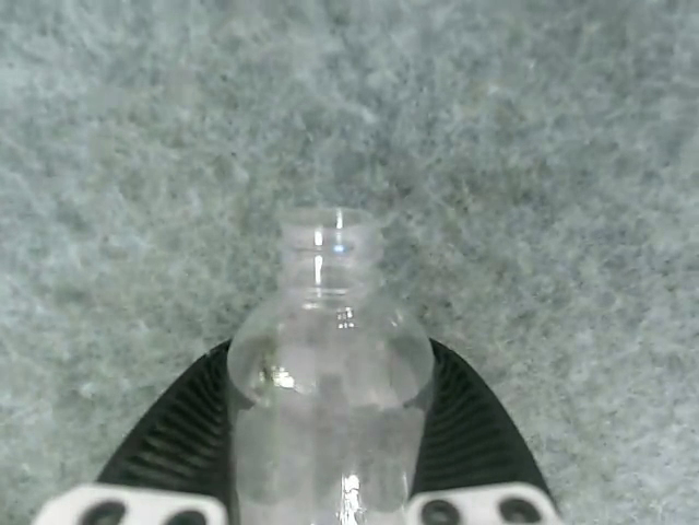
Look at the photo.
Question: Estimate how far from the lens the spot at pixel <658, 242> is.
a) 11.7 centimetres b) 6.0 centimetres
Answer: a) 11.7 centimetres

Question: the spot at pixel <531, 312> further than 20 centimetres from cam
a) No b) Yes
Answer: a) No

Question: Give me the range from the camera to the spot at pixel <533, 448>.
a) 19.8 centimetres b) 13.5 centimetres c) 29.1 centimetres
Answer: b) 13.5 centimetres

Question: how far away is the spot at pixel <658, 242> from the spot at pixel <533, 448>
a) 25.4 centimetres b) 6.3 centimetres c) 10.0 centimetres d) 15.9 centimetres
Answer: b) 6.3 centimetres

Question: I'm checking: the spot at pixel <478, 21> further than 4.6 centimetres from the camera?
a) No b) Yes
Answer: b) Yes

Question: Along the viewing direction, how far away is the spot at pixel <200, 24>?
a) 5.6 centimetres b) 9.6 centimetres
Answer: b) 9.6 centimetres

